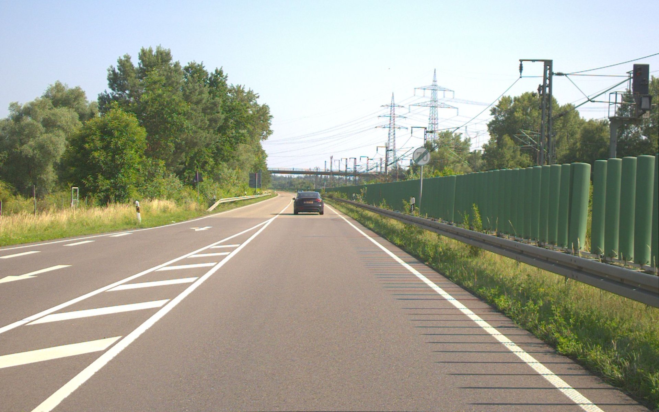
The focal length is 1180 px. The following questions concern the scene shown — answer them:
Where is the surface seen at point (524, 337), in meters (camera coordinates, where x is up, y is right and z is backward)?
(-1.39, 2.04, -12.15)

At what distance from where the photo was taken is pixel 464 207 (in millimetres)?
29154

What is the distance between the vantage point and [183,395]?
28.3 ft

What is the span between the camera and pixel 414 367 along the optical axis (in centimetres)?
1011

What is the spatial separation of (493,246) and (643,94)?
29.1m

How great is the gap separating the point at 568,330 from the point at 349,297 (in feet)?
16.7

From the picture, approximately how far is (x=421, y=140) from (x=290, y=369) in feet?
94.7

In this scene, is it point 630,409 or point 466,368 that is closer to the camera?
point 630,409

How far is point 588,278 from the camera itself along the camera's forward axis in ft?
47.0

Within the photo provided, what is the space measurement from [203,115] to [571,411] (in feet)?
233

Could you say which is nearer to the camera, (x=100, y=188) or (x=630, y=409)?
(x=630, y=409)

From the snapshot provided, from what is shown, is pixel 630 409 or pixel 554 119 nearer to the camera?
pixel 630 409

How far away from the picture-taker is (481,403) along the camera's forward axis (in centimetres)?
833

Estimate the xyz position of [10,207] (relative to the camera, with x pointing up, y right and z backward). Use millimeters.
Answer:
(-183, -10761, -39999)

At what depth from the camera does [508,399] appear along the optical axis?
8.58 meters

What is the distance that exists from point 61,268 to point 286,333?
1029 centimetres

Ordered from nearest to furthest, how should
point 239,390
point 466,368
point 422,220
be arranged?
1. point 239,390
2. point 466,368
3. point 422,220

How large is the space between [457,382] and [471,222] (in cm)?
1880

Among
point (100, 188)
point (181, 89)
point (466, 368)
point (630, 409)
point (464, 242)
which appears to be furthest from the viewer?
point (181, 89)

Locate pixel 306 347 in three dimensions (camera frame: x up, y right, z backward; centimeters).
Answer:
(-138, -20, -1121)

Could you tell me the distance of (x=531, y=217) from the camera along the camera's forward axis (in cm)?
2022

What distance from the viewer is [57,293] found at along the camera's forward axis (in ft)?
54.8

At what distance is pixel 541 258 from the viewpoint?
17.5m
